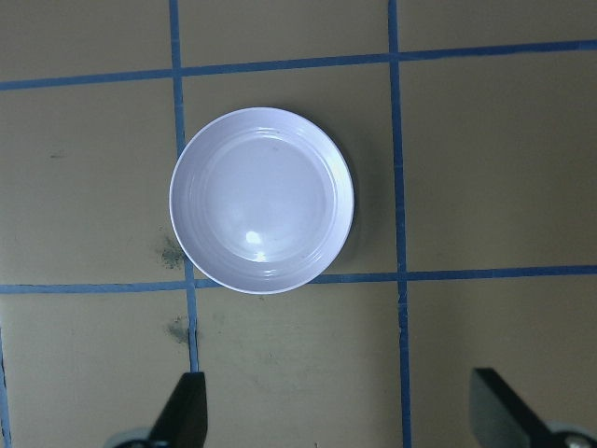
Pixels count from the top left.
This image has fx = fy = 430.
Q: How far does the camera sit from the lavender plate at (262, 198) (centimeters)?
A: Roughly 48.1 cm
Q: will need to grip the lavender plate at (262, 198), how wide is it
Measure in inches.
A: Roughly 7.8 in
